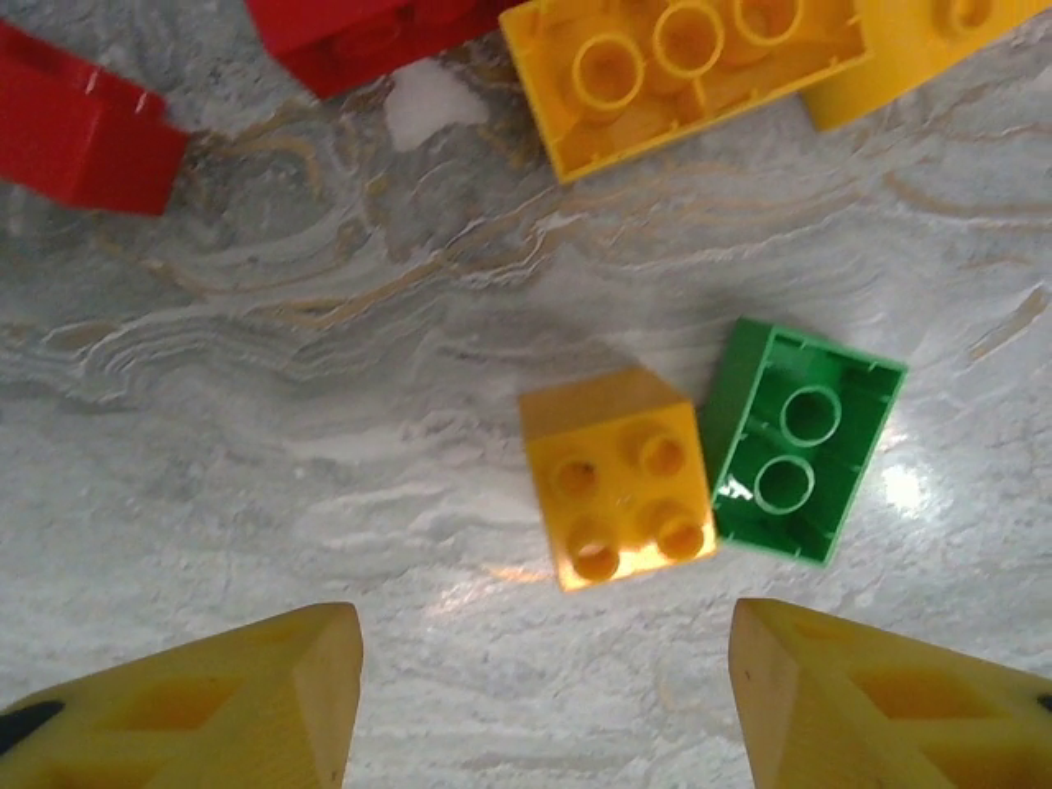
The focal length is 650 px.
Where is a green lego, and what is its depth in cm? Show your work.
Position in the image: (798, 406)
Edge pixels: (704, 407), (863, 471)
Apparent size = √((863 - 704)² + (471 - 407)²) = 171 px
Real size ≈ 3.6 cm
Depth = focal length · real size / apparent size = 650 · 3.6 / 171 = 13.7 cm
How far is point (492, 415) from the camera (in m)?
0.154
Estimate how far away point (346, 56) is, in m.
0.119
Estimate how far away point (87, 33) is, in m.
0.132
